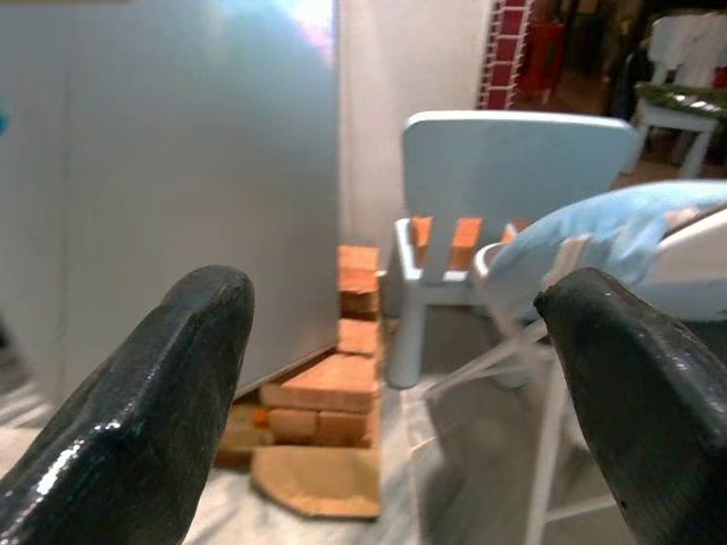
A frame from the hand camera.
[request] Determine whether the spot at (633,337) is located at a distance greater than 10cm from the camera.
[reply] no
